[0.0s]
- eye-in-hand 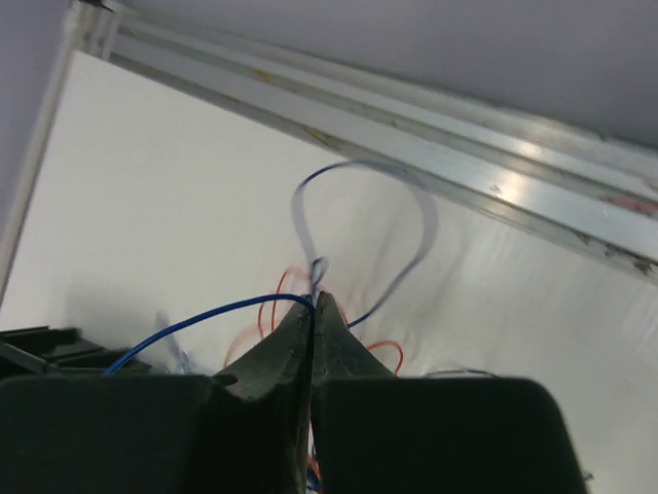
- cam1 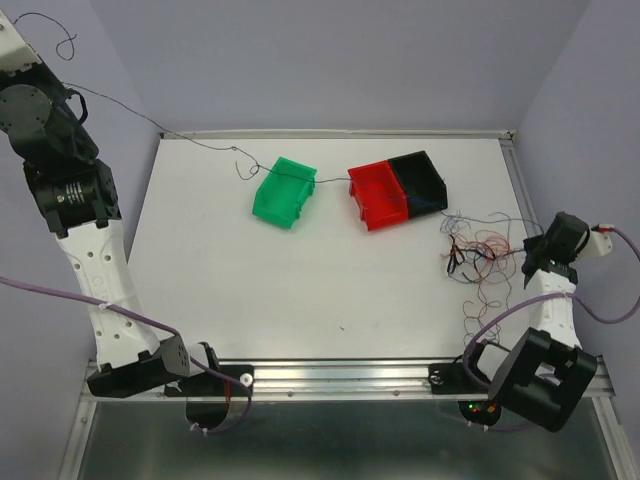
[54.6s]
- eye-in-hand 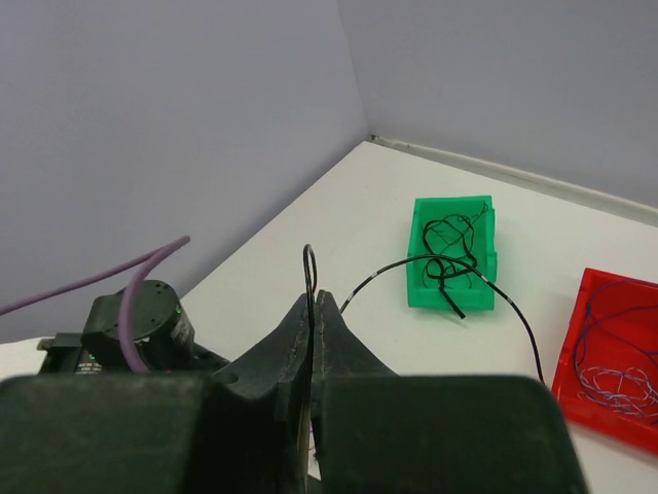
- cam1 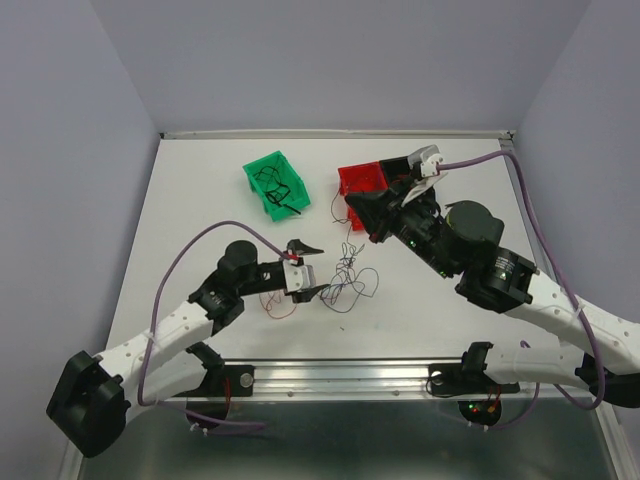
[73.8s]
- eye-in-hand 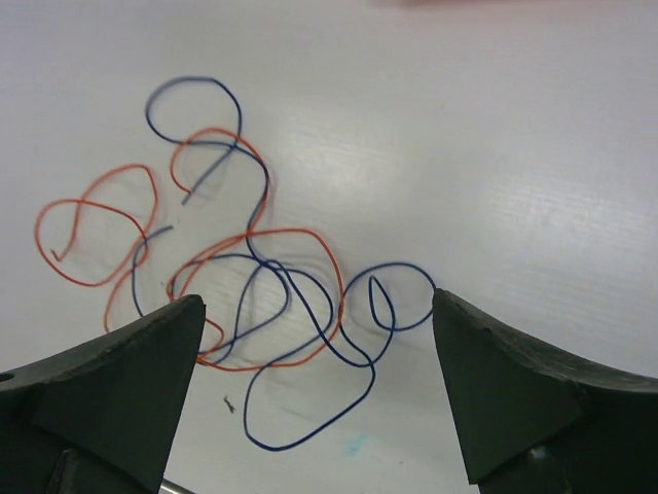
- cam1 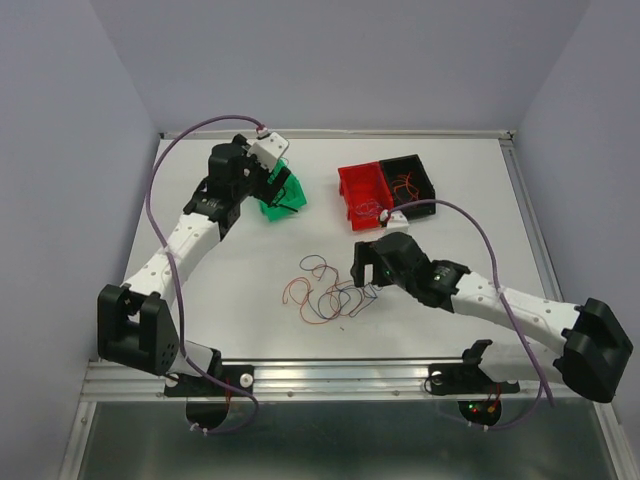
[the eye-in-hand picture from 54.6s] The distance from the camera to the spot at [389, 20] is 74.4 cm.
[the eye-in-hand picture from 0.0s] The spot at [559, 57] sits 21.1 cm from the camera.
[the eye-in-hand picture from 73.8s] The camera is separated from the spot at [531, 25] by 22.4 cm.
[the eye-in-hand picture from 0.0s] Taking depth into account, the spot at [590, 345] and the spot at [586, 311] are 1.8 cm apart.
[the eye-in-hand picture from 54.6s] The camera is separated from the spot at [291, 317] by 11.6 cm.
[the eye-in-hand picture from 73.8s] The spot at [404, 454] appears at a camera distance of 24.7 cm.
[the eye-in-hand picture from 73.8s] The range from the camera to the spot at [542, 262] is 22.6 cm.
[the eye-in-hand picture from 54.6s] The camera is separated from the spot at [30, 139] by 54.2 cm.
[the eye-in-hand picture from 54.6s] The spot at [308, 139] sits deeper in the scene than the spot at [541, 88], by 24.9 cm.
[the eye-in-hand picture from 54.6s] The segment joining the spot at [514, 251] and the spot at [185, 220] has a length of 57.6 cm.
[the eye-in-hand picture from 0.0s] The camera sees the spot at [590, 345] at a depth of 20.9 cm.
